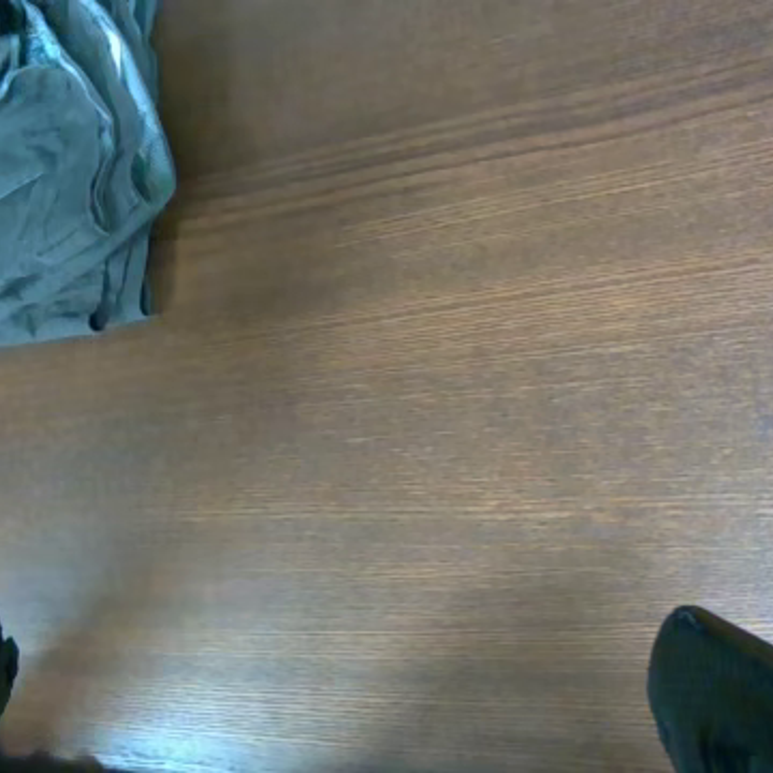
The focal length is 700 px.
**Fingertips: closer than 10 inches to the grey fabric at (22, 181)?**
nope

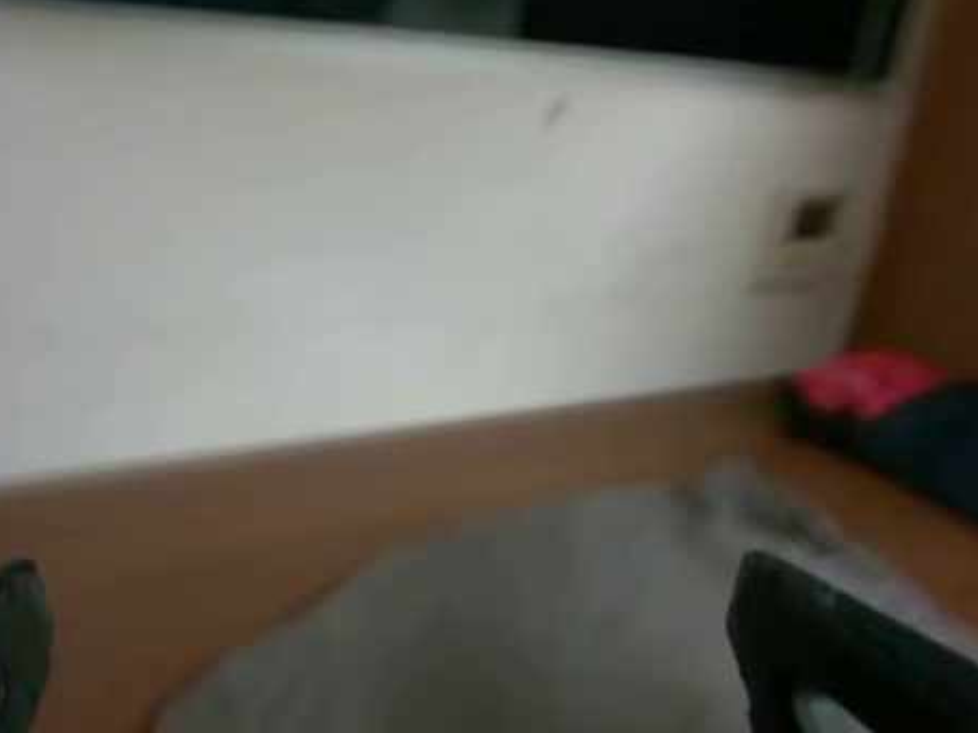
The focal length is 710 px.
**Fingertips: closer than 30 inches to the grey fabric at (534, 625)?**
yep

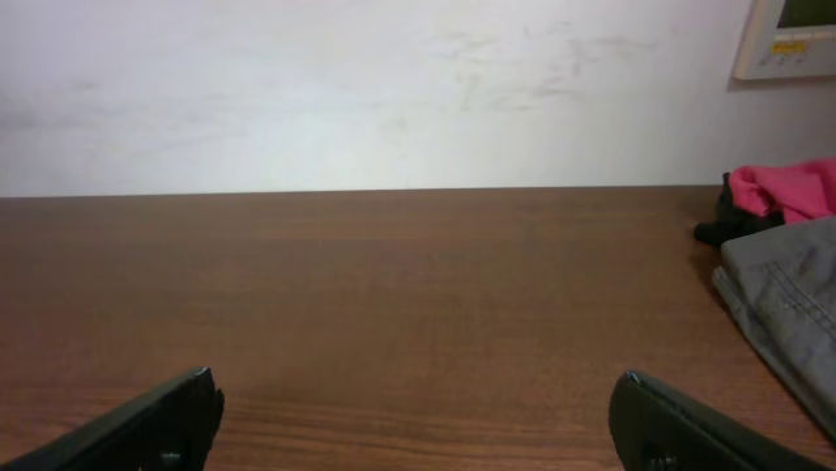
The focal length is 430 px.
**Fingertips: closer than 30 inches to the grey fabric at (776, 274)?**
yep

